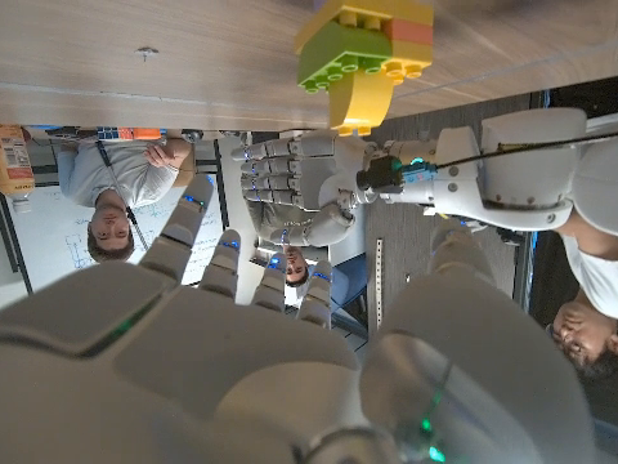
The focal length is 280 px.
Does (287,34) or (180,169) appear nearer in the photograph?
(287,34)

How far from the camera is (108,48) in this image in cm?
24.5

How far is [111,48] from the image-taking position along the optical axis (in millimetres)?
246

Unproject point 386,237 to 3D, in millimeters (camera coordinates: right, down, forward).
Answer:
(539, 38, 1934)

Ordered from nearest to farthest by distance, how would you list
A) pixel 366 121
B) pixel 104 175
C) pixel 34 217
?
1. pixel 366 121
2. pixel 104 175
3. pixel 34 217

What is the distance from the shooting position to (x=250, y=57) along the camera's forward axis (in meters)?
0.282

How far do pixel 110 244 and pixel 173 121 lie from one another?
1174 millimetres

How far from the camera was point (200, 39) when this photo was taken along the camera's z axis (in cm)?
24.1

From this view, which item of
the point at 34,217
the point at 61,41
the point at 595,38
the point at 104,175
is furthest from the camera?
the point at 34,217

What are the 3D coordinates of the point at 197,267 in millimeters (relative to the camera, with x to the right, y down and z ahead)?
(-818, 244, 2144)

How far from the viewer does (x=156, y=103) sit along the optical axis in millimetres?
434

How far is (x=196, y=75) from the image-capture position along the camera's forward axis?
0.324 m

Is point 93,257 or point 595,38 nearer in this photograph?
point 595,38

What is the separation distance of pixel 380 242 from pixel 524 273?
2.752ft

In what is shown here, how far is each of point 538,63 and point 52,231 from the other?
2.274 m

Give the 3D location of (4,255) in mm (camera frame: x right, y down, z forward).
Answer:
(-1776, 131, 1752)

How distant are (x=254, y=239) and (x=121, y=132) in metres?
1.975

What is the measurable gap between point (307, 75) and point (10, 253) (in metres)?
2.210

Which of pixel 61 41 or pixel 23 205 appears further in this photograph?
pixel 23 205

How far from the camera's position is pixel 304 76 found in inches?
7.47

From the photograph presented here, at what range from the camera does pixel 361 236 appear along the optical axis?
2146 millimetres

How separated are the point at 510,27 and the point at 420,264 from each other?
5.709ft

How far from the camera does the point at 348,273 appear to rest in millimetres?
2026
